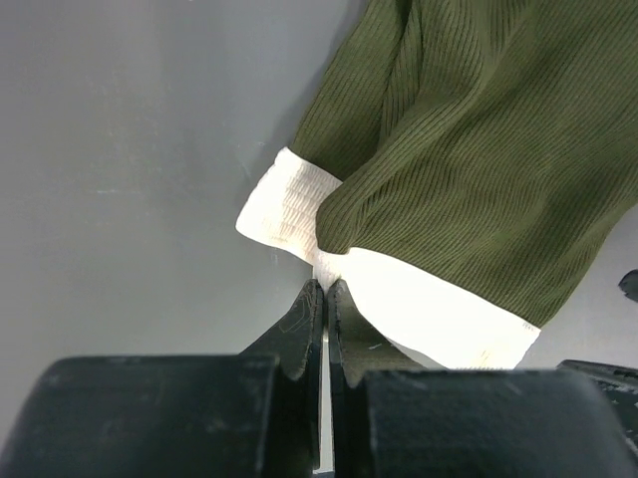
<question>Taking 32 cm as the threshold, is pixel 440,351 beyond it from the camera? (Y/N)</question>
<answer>N</answer>
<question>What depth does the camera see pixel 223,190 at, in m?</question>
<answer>0.151 m</answer>
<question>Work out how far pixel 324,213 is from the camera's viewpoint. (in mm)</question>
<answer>135 mm</answer>
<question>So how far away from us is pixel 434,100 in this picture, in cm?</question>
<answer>13.1 cm</answer>
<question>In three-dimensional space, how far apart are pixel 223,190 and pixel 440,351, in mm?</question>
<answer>113 mm</answer>
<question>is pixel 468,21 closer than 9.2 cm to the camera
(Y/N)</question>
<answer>N</answer>
